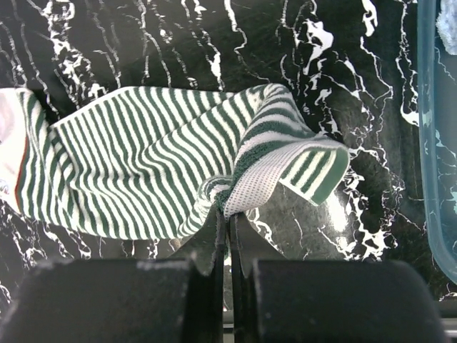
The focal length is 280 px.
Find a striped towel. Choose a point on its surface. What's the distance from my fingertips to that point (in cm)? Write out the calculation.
Where the fingertips would meet: pixel (228, 211), depth ≈ 14.9 cm
Striped towel: pixel (137, 166), depth ≈ 41.2 cm
Forward = object depth - fingertip depth = 41.2 - 14.9 = 26.3 cm
Right of the fingertips ≈ -13.7 cm
Down from the fingertips ≈ -3.2 cm
Distance = √(forward² + right² + down²) = √(26.3² + (-13.7)² + (-3.2)²) = 29.8 cm
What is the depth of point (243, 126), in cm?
34.6
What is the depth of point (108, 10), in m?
0.373
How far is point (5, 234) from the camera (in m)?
0.553
